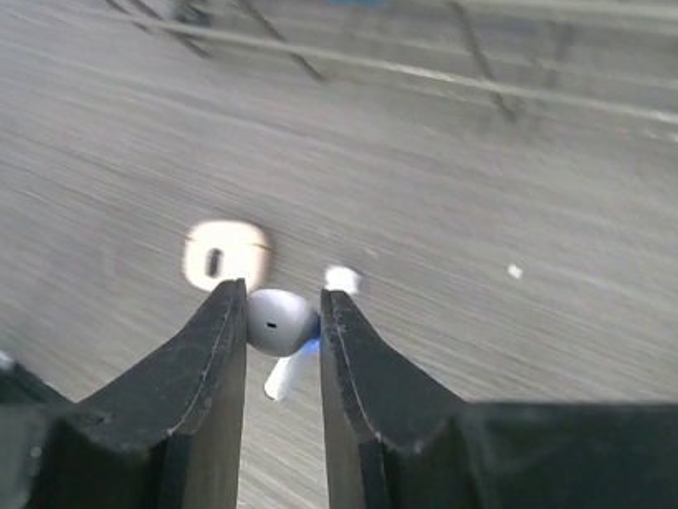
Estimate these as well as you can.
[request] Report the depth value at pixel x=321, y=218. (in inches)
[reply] About 15.3 inches
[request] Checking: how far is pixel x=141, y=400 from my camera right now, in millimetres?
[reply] About 82 millimetres
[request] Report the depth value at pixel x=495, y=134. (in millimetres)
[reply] About 357 millimetres
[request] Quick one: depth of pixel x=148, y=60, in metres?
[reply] About 0.475 metres
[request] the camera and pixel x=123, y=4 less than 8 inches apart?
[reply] No
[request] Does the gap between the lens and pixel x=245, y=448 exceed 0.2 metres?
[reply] Yes
